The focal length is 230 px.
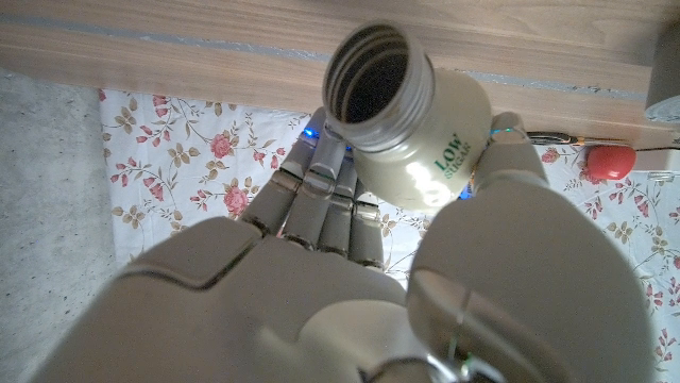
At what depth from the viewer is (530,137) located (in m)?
0.492

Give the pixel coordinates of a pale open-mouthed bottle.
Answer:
(409, 127)

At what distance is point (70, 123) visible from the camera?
50.3 centimetres

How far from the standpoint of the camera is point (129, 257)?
0.546 metres

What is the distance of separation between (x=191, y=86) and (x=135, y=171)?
0.858ft

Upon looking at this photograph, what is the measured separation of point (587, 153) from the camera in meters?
0.560

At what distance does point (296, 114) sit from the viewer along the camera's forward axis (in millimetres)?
523

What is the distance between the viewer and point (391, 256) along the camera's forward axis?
55.5cm

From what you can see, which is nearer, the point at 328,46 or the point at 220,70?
the point at 328,46

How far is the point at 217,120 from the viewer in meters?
0.521

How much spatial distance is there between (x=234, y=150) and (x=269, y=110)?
0.115 metres

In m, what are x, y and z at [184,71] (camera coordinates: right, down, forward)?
(-0.226, -0.173, 0.351)

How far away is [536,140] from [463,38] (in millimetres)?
429

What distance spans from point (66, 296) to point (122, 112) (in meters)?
0.416

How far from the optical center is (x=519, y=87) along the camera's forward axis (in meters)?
0.293

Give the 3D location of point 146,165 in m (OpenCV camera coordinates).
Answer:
(-0.423, -0.066, 0.525)

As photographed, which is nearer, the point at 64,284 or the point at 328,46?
the point at 328,46

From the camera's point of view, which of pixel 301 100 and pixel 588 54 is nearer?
pixel 588 54
